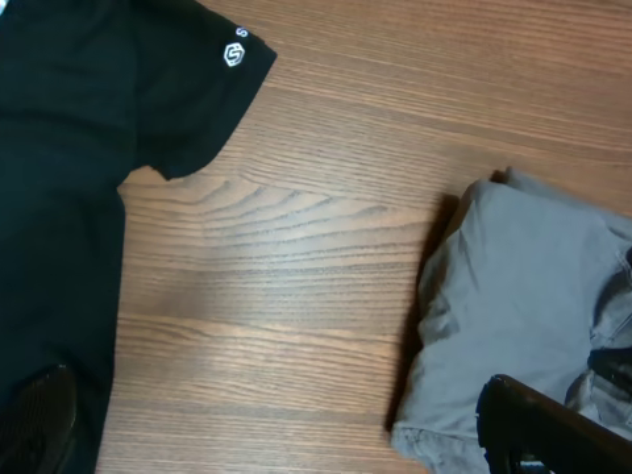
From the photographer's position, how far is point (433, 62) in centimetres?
42.5

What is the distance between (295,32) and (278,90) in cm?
5.7

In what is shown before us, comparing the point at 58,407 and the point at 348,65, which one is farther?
the point at 348,65

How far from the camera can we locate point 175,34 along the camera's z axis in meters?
0.35

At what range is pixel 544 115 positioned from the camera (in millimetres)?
457

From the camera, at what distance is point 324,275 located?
38.9cm

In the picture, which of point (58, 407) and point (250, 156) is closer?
point (58, 407)

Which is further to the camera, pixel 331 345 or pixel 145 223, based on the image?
pixel 331 345

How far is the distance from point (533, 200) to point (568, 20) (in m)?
0.23

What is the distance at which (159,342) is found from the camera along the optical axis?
348 millimetres

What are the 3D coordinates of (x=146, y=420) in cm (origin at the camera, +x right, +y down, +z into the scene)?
(-14.1, 15.3, 34.3)

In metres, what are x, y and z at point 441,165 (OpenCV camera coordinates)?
(0.120, -0.069, 0.424)

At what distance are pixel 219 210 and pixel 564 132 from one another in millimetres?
363

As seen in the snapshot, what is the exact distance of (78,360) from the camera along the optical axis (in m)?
0.32

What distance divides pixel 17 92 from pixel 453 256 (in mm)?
365

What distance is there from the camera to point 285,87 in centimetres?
38.5

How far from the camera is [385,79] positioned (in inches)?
16.18

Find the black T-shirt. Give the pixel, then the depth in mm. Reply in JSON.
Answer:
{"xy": [41, 198], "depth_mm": 296}
